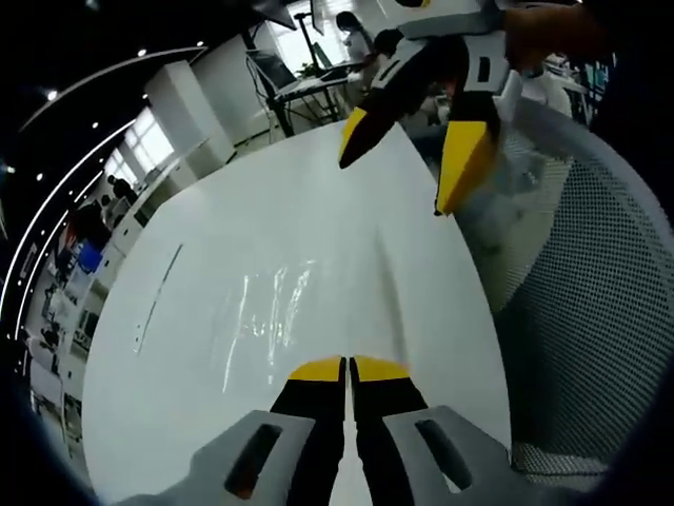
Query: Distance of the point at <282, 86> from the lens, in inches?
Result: Approximately 26.0 in
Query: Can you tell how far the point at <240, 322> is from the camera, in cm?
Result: Approximately 25.9 cm
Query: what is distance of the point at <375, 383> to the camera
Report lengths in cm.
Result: Approximately 7.8 cm
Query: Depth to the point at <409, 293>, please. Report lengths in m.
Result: Approximately 0.219 m
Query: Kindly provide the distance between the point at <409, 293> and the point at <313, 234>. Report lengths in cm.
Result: Approximately 16.4 cm
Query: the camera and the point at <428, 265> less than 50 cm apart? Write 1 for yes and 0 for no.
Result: 1
